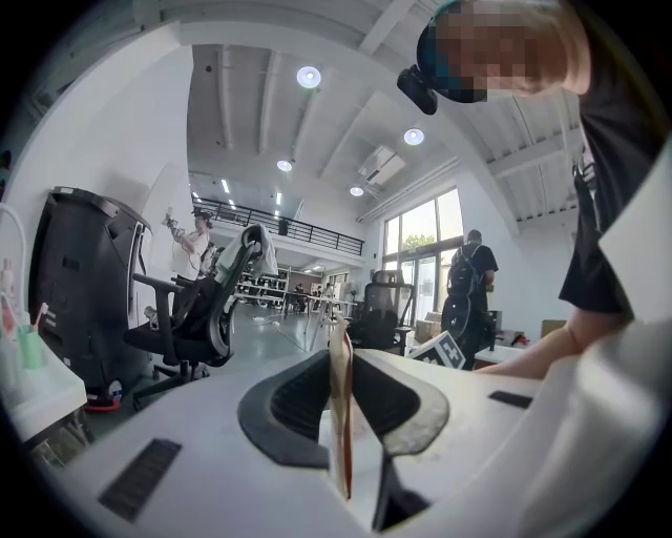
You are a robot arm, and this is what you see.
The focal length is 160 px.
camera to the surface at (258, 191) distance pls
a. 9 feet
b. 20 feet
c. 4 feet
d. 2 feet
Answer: b
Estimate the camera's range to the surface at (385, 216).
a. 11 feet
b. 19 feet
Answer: b
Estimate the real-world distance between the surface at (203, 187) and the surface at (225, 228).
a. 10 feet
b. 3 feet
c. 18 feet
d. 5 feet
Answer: a
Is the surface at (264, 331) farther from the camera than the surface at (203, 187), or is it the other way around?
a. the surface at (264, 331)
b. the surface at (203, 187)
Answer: b
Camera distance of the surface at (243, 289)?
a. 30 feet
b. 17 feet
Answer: b
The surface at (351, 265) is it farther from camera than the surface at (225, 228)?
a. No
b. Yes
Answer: b
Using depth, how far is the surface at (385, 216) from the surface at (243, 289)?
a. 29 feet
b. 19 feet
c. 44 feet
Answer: b
